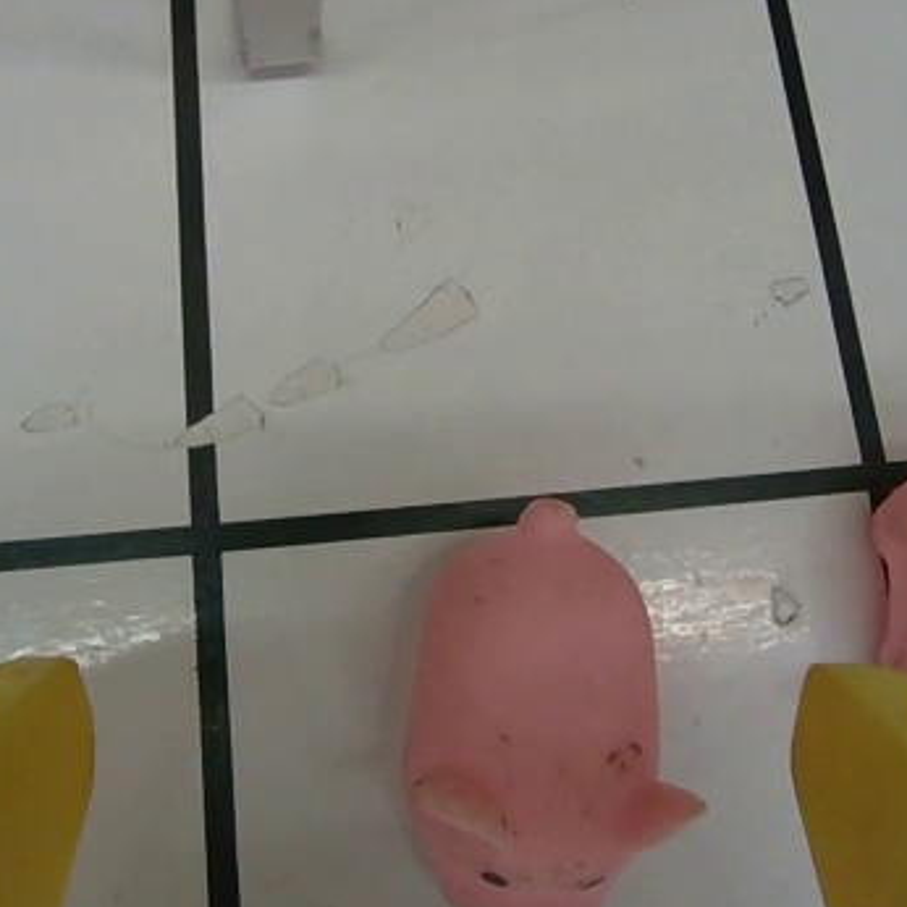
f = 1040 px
Question: Required end-effector translation to the pink pig located at column 533, row 785? Roughly is fine. Say it as you would aloud.
Answer: right: zero inches, down: one inch and forward: zero inches

